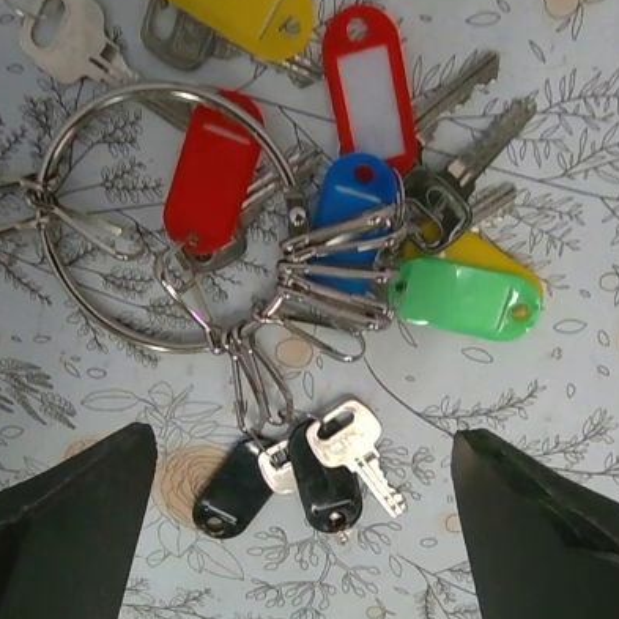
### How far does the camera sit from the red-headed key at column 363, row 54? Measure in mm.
173

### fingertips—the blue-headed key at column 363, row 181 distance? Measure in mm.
81

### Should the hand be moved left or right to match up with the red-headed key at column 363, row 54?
right

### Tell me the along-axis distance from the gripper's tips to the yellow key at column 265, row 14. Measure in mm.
100

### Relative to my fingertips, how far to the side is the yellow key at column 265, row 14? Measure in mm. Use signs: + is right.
-10

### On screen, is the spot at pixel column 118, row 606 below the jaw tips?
yes

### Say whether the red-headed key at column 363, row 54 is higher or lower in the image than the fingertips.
higher

